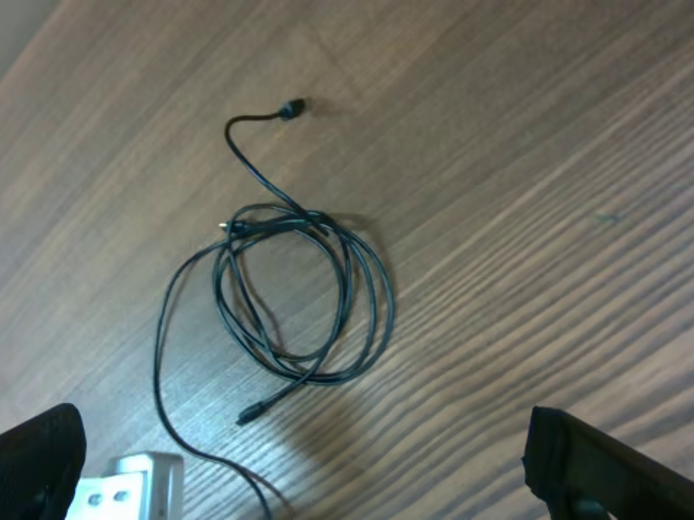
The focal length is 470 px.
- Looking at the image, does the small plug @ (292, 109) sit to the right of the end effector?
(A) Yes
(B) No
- B
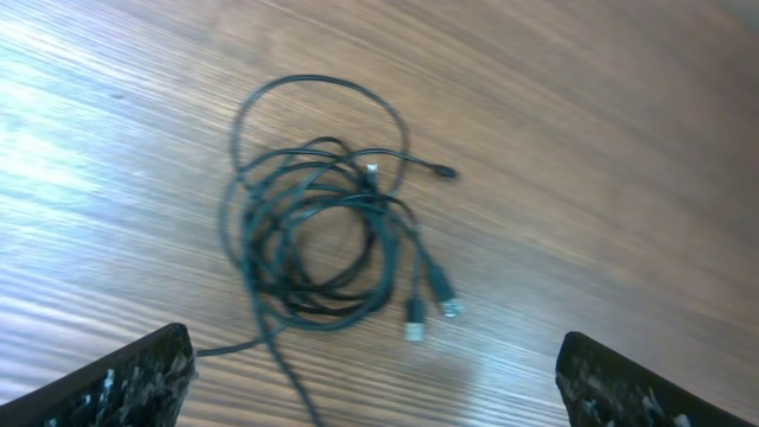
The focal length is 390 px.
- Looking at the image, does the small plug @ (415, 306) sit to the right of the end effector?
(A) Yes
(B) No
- A
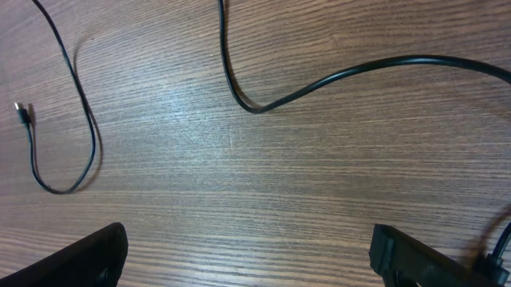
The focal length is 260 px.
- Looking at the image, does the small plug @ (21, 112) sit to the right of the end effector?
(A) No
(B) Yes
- A
